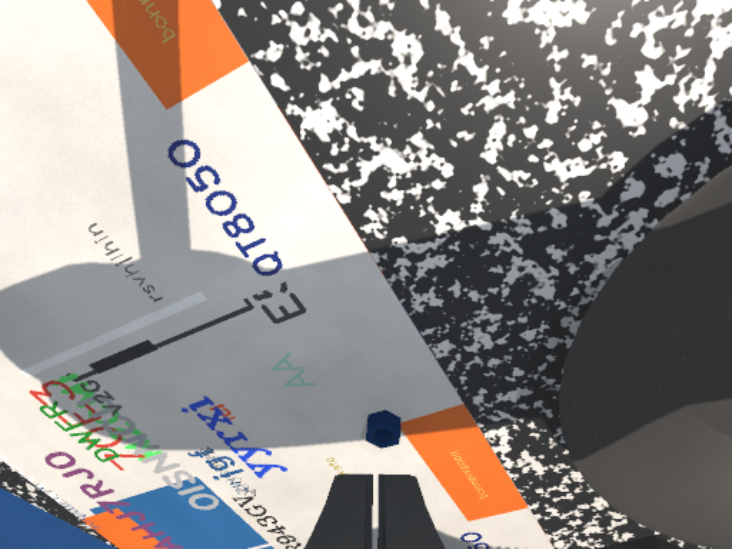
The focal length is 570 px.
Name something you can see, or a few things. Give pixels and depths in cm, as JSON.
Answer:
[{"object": "nut", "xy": [383, 433], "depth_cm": 22.2}]

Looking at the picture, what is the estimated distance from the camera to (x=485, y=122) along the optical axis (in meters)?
0.152

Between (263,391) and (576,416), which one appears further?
(263,391)

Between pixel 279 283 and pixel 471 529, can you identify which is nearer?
pixel 279 283

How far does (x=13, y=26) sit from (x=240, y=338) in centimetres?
11.2

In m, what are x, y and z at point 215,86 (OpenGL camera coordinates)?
(-0.040, 0.050, -0.151)

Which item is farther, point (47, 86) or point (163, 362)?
point (163, 362)

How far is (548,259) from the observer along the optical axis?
6.89 inches

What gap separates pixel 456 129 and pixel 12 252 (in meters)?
0.148

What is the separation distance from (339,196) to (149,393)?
4.60 inches

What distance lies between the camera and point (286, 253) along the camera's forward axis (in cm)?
18.0

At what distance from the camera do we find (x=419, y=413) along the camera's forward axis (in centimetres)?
21.8

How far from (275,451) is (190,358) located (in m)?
0.057

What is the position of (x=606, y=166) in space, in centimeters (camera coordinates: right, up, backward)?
(6.6, 3.0, -15.7)

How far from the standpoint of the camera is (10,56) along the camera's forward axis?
151 mm

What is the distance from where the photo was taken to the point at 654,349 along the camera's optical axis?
182mm

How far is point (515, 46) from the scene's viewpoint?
0.141 m

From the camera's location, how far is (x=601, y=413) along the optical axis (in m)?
0.188
